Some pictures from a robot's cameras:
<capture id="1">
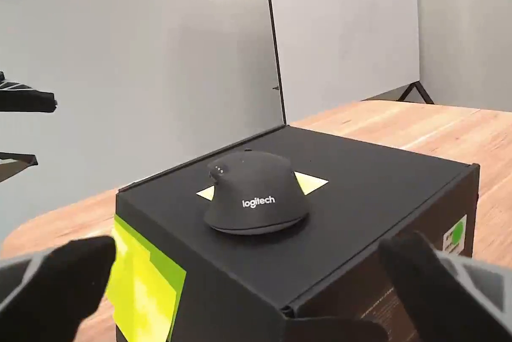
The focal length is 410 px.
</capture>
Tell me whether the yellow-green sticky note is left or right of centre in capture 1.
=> left
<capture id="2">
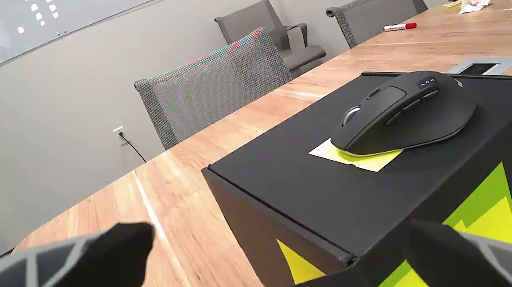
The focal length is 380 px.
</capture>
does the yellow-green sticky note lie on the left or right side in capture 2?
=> right
